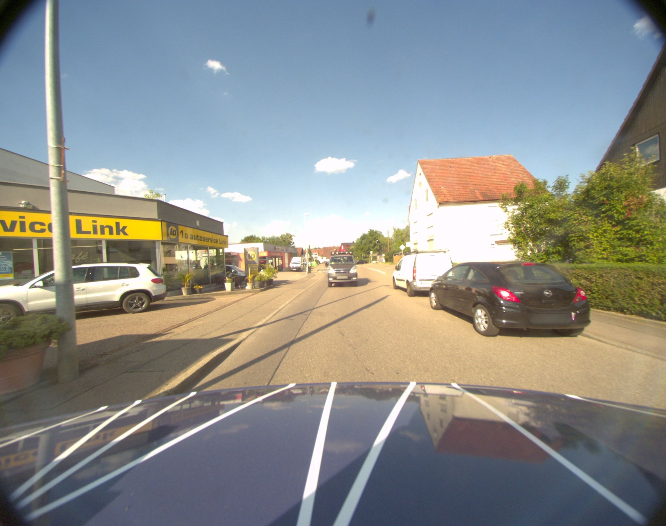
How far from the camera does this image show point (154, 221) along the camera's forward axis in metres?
9.66

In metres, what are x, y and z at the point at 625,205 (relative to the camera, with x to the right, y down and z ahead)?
(7.03, -1.45, 5.65)

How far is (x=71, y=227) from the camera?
798 cm

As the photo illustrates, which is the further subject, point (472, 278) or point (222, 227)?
point (222, 227)

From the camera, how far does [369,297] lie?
10.1m

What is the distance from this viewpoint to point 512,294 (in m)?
4.09

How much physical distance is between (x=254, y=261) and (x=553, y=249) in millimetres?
14940

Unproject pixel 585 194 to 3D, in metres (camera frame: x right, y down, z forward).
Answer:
(7.03, -1.99, 6.54)

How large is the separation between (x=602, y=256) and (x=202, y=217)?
16302 millimetres

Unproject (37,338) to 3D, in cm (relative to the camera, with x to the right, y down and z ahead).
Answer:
(-336, 83, 266)

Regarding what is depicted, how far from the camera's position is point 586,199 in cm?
645

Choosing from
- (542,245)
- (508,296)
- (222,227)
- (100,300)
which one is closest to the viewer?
(508,296)

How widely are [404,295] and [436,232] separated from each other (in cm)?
1540

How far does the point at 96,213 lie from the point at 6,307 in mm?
4013

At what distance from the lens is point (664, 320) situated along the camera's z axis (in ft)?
14.7

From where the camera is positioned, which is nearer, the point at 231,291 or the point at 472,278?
the point at 472,278

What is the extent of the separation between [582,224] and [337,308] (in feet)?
24.5

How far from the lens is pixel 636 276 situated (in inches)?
188

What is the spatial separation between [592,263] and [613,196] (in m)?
1.73

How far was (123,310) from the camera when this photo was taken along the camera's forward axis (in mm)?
7256

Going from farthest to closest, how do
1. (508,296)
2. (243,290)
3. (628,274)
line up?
1. (243,290)
2. (628,274)
3. (508,296)

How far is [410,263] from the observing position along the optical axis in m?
9.75

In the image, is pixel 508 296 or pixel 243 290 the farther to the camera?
pixel 243 290
